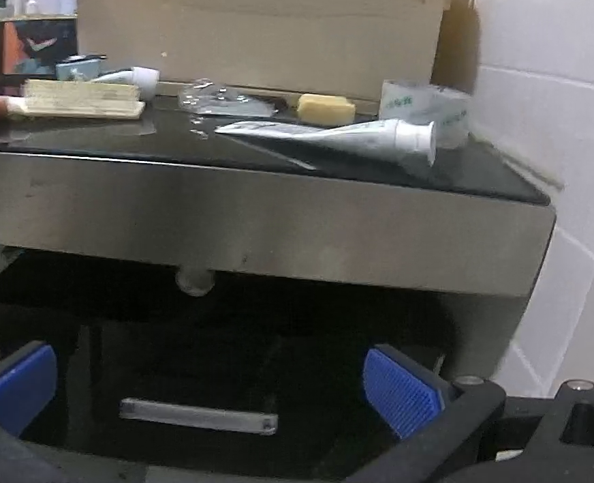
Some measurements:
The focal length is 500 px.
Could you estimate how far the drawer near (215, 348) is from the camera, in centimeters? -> about 45.5 centimeters
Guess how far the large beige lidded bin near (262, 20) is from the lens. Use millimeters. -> about 471 millimeters
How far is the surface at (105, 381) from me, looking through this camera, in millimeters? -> about 462 millimeters
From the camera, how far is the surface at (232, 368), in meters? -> about 0.463 meters
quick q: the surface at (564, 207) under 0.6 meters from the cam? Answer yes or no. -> yes
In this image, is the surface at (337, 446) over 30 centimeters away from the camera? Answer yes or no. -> yes
